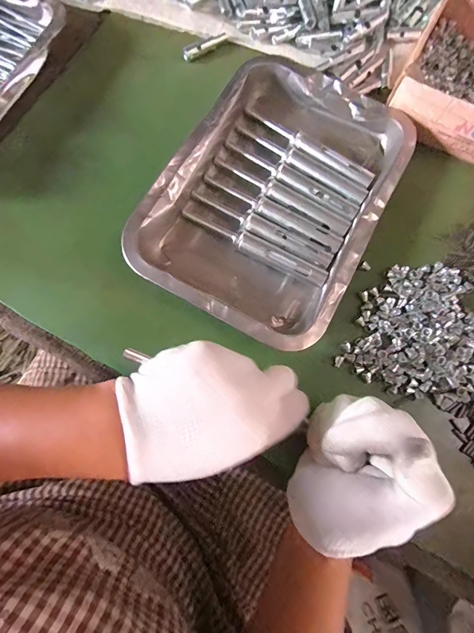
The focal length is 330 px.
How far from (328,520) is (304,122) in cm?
34.8

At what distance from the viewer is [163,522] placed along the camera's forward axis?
0.33 meters

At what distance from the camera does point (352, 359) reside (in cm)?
28.6

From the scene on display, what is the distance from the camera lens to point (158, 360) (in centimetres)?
21.3

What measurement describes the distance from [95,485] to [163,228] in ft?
0.87

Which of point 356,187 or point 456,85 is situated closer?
point 356,187

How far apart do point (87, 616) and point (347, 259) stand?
293 mm

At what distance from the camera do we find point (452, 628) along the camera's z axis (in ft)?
1.32

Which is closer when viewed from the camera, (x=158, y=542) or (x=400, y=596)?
(x=158, y=542)

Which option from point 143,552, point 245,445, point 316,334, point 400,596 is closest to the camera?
point 245,445

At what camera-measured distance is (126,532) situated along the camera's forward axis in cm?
31.6

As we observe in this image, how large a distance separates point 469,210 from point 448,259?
54mm

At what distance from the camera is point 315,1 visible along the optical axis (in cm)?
36.0

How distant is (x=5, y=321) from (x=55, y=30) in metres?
0.31

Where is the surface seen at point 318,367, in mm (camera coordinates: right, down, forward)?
(71, 44, 289)

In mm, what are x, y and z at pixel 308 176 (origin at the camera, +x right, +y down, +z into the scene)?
(67, -133, 315)

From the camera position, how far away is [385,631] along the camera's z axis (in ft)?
1.28

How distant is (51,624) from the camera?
17.1 cm

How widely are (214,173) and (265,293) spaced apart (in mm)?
133

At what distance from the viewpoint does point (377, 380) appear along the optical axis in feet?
0.92

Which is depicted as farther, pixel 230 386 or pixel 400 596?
pixel 400 596

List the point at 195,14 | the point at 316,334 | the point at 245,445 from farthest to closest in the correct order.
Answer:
1. the point at 195,14
2. the point at 316,334
3. the point at 245,445

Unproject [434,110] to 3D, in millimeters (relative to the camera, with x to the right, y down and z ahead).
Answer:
(177, -184, 299)
